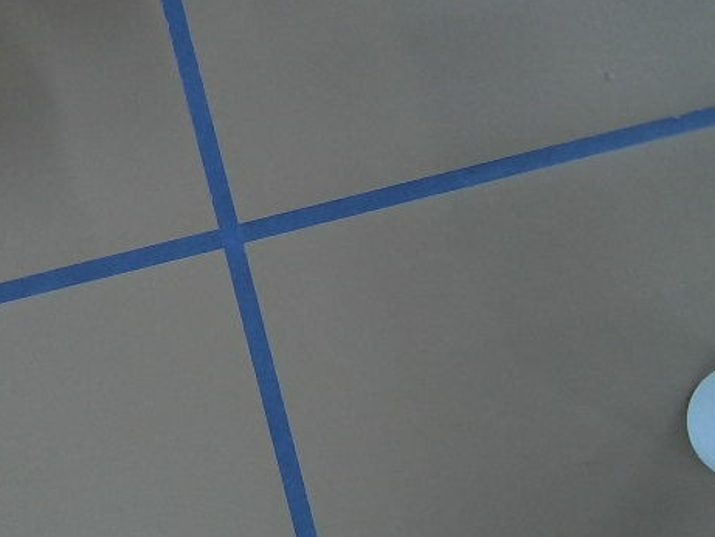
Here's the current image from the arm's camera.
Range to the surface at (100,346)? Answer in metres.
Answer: ~0.341 metres
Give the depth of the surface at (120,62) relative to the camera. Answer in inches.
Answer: ~14.1 inches
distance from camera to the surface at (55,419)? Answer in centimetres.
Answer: ~33.5 centimetres
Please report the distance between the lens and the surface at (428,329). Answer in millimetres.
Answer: ~358 millimetres
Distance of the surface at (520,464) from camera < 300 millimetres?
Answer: no
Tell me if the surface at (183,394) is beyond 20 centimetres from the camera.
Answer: yes
